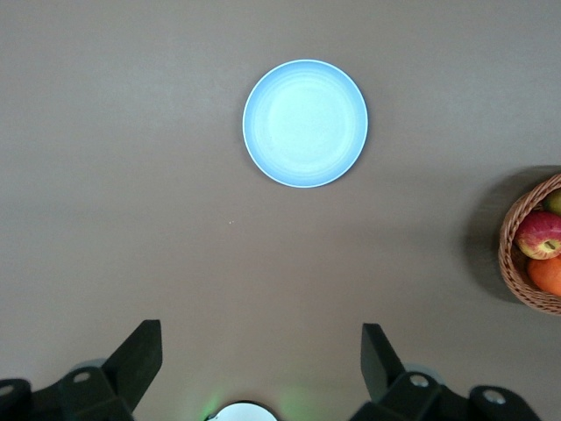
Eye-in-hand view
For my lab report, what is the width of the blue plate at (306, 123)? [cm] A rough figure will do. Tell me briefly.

It's about 20 centimeters across.

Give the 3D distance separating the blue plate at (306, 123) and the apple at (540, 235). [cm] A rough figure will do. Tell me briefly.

About 39 centimeters.

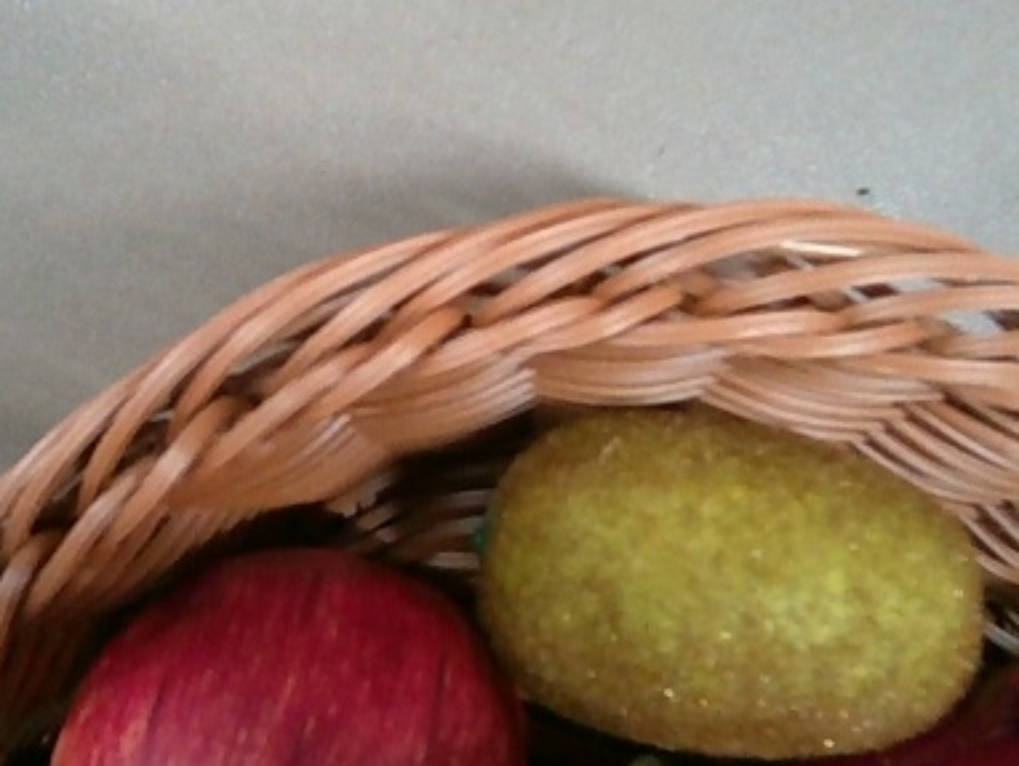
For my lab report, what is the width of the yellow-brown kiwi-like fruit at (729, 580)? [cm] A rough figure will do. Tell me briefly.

It's about 4 centimeters across.

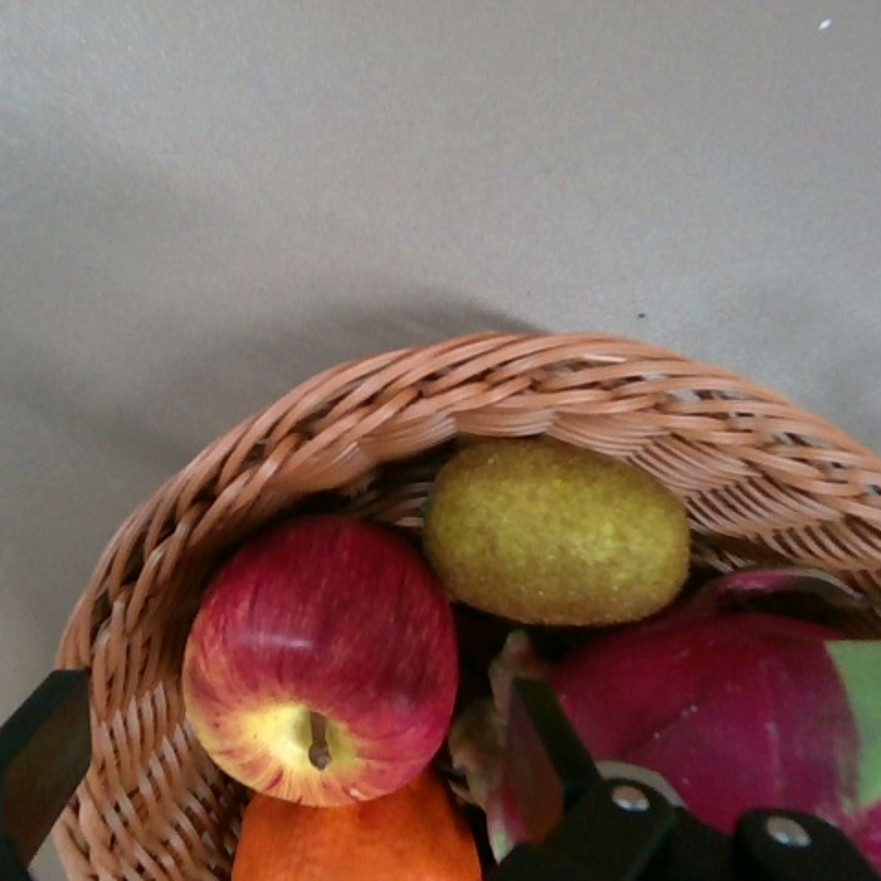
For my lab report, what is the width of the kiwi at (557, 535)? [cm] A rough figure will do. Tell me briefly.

It's about 5 centimeters across.

